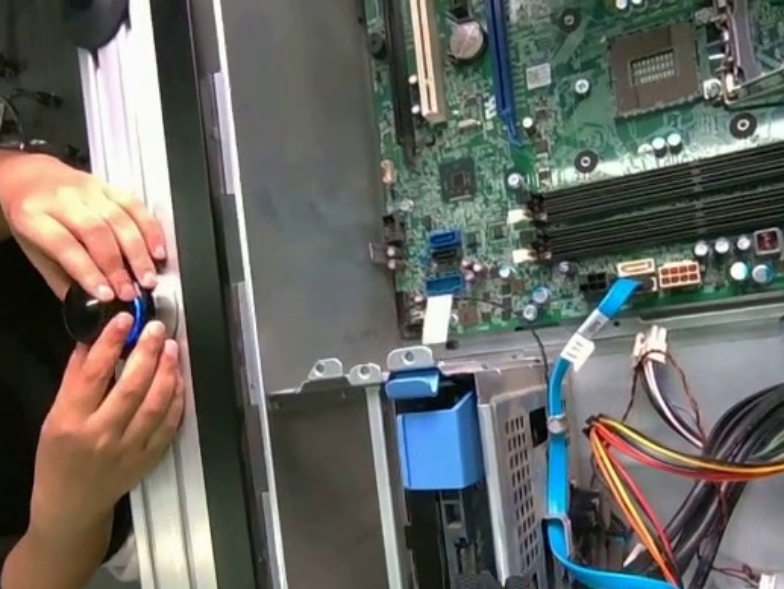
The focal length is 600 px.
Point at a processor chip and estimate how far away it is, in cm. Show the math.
Pixel: (654, 64)
Endpoints: (613, 77), (696, 60)
Apparent size = √((696 − 613)² + (77 − 60)²) = 85 px
Physical size ≈ 4.0 cm
Depth = focal length × physical size / apparent size = 600 × 4.0 / 85 = 28.2 cm
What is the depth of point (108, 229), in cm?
42.2
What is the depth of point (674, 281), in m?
0.292
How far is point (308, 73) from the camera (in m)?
0.304
